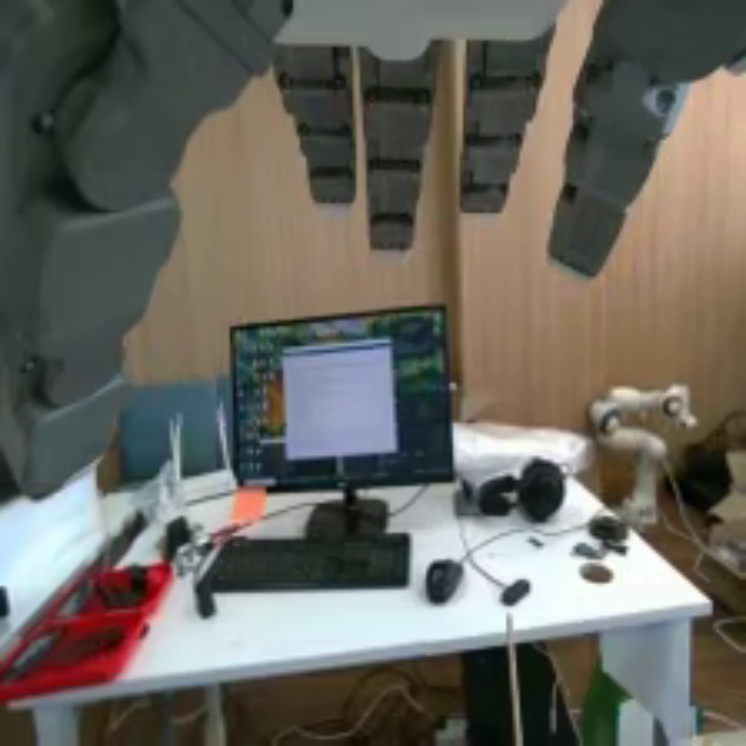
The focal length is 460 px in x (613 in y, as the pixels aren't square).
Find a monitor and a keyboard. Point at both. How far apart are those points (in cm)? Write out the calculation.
Monitor: pixel (361, 401), depth ≈ 112.0 cm
Keyboard: pixel (361, 564), depth ≈ 96.4 cm
Gap in the image plane ≈ 25.2 cm
Depth gap = 112.0 - 96.4 = 15.6 cm
Straight-line distance = √(gap in the image plane² + depth gap²) = √(25.2² + 15.6²) = 29.6 cm
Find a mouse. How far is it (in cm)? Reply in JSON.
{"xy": [444, 577], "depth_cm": 86.9}
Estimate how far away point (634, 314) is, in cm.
284.7
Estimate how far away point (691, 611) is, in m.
0.788
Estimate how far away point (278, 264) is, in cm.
281.3
